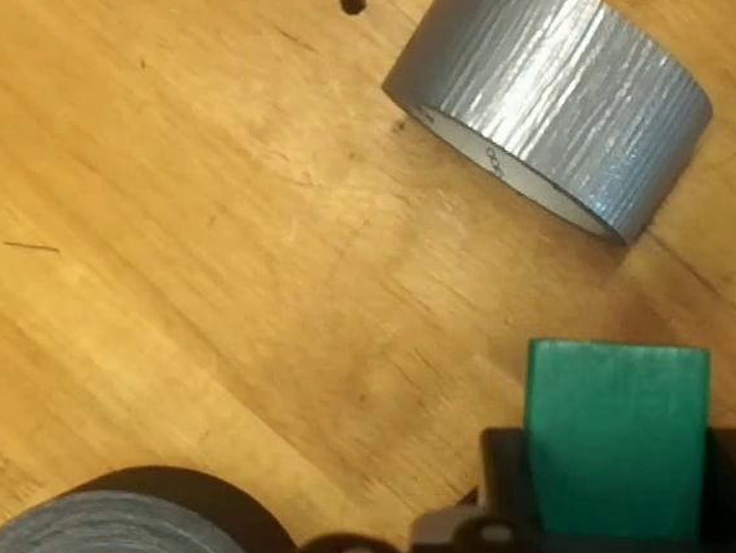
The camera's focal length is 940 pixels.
Query: Give your best guess for how wide the green block near (613, 395) is. In cm, please. Reply in plain English.
Result: The green block near (613, 395) is approximately 3.1 cm in width.
Query: Let me know the depth of the green block near (613, 395). In cm, please. Reply in plain English.
Result: From where the picture was taken, the green block near (613, 395) is about 16.4 cm away.
Query: The silver roll near (538, 82) is how far from the camera, in cm? Reply in plain English.
Result: The silver roll near (538, 82) lies at roughly 26.7 cm from the camera.
